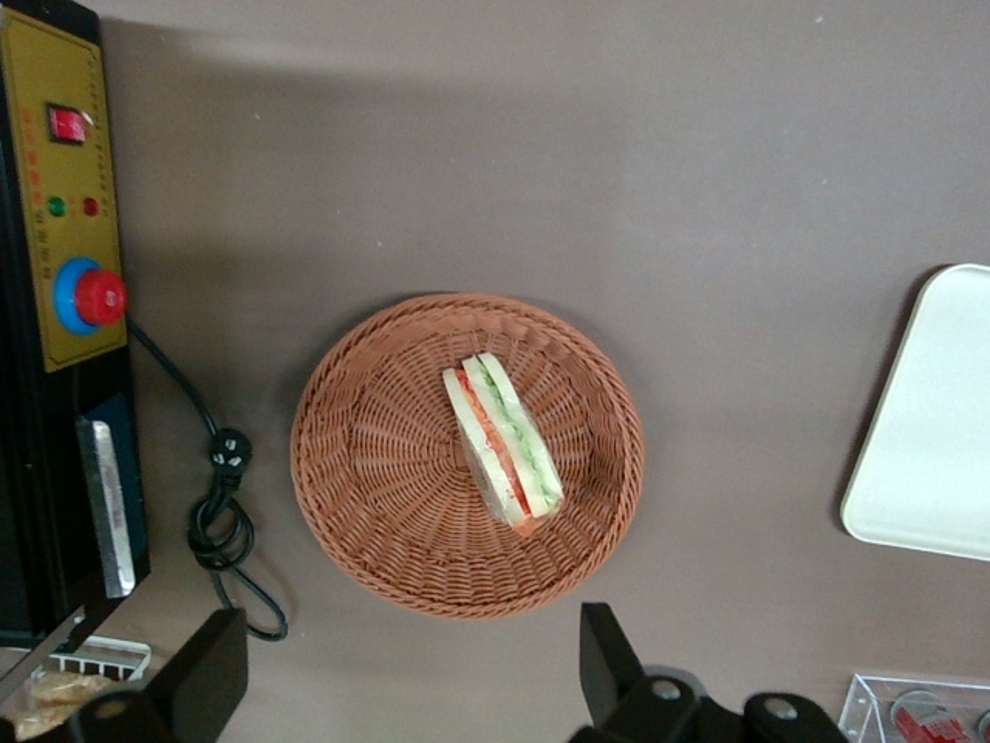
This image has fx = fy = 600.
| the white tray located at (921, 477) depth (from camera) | 0.556 m |
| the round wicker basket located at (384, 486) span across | 0.289 m |
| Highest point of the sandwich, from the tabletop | 0.129 m |
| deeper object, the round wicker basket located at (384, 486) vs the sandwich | the round wicker basket |
